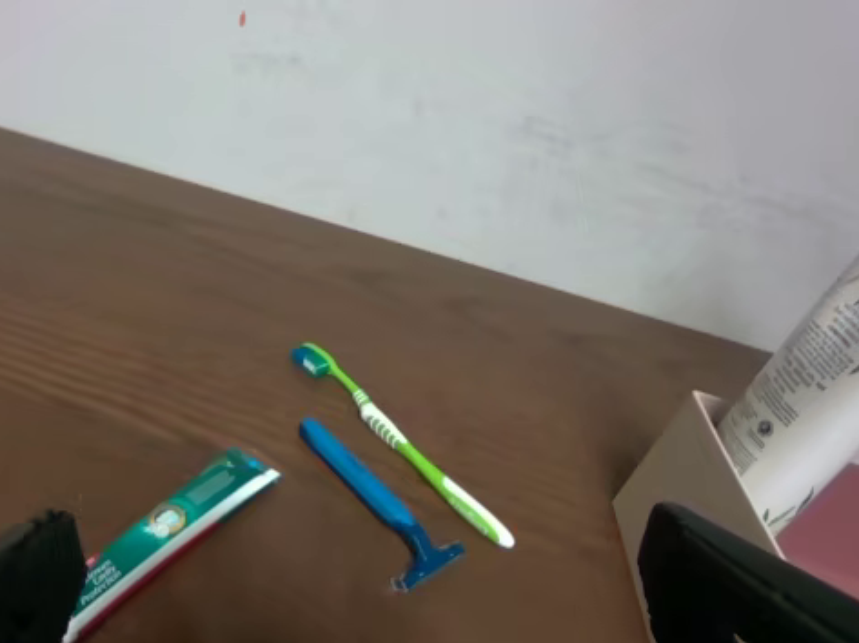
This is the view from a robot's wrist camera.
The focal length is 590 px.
To be in line with the toothbrush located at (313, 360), the fingertips should slide 2.4 centimeters left.
With respect to the gripper tips, the lateral displacement of the teal toothpaste tube located at (236, 478) is 5.5 centimeters left.
In the pointing direction, the distance still to close between the jaws and the white Pantene tube located at (838, 382) is 14.5 centimeters.
The distance separating the long blue handle from the fingertips is 21.3 centimeters.
Measured left/right from the fingertips, the white Pantene tube located at (838, 382) sits 21.1 centimeters right.
